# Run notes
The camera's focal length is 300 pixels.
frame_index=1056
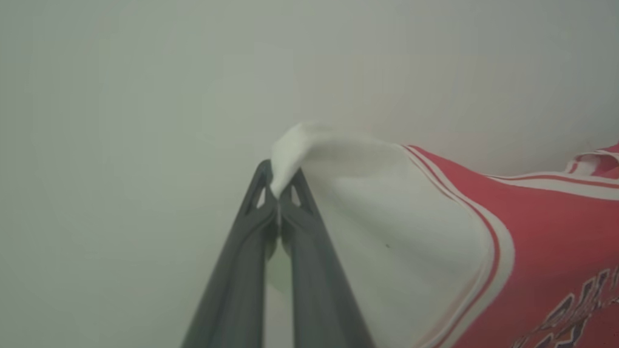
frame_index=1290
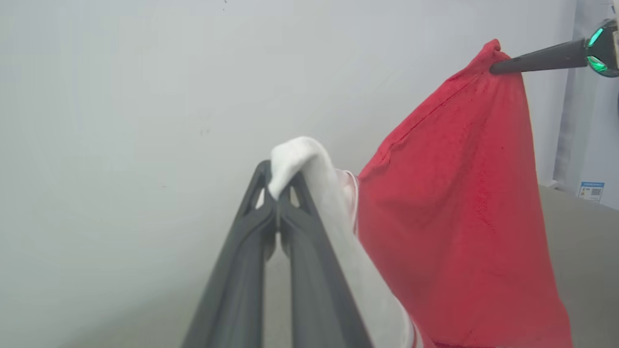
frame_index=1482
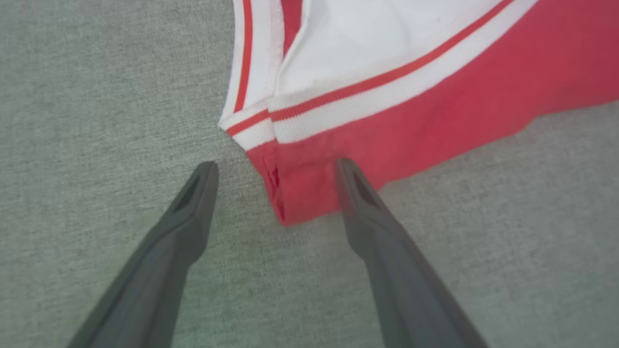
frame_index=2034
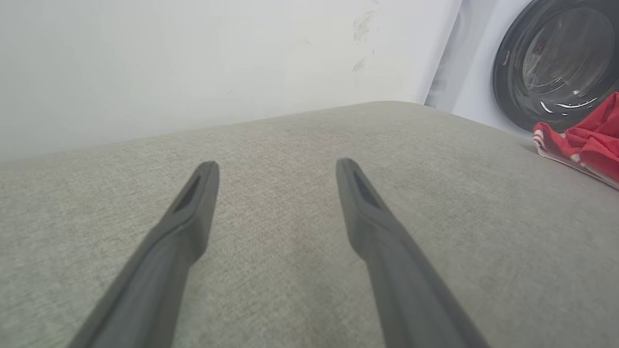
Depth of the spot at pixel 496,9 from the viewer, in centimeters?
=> approximately 87.3 cm
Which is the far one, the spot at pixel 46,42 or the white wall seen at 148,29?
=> the white wall seen at 148,29
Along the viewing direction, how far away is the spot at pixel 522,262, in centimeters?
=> approximately 18.2 cm
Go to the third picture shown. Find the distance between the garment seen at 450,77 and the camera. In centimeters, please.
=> approximately 12.7 cm
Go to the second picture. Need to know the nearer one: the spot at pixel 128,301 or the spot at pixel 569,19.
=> the spot at pixel 128,301
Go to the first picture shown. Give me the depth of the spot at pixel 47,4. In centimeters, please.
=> approximately 19.7 cm
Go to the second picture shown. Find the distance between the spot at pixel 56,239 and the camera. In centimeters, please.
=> approximately 55.2 cm
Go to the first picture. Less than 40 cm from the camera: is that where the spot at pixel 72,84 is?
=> yes
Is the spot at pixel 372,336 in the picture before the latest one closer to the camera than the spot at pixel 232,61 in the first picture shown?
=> yes
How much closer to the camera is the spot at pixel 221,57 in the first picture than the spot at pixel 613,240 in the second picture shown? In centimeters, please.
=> 28.6 cm
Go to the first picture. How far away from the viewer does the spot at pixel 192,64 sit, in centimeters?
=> approximately 23.2 cm
